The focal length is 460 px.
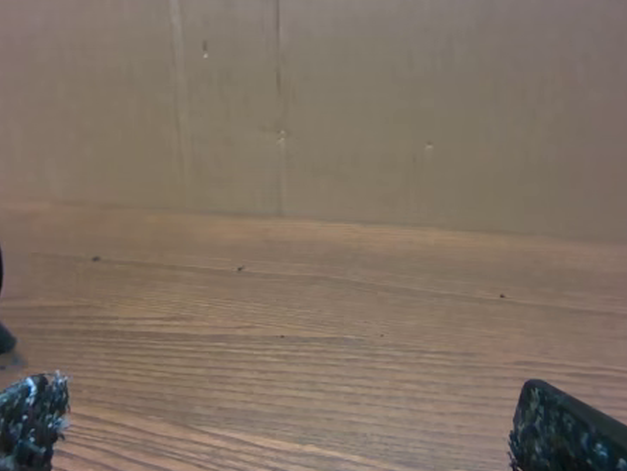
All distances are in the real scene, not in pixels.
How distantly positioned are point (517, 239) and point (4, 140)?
30.34 inches

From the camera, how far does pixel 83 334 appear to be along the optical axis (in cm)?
41.3

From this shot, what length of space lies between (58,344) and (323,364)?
0.238 metres

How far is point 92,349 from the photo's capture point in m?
0.396

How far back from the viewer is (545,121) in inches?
21.65

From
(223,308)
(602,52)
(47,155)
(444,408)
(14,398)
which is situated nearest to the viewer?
(14,398)

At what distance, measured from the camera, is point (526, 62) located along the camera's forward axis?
53.1 centimetres

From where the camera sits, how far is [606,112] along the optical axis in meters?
0.535

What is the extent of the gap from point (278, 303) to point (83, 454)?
0.216m

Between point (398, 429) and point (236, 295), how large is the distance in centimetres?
22.1

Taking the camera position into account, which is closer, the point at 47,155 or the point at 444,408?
the point at 444,408

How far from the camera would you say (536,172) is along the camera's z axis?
57.4 cm

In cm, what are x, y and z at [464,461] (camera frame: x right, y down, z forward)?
(9.7, 14.5, 29.7)

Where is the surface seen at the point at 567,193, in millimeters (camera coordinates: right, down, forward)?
(313, -51, 577)

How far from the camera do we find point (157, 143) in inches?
25.66

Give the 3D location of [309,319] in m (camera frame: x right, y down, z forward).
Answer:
(-0.004, 0.080, 0.436)

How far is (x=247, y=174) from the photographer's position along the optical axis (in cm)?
64.5

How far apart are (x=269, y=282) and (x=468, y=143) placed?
302 millimetres

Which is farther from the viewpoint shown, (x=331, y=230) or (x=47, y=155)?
(x=47, y=155)

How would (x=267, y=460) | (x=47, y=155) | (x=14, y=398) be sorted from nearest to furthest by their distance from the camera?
(x=14, y=398) < (x=267, y=460) < (x=47, y=155)

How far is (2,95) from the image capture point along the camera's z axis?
2.193ft

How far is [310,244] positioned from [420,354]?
0.757 ft

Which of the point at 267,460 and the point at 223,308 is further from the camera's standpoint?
the point at 223,308
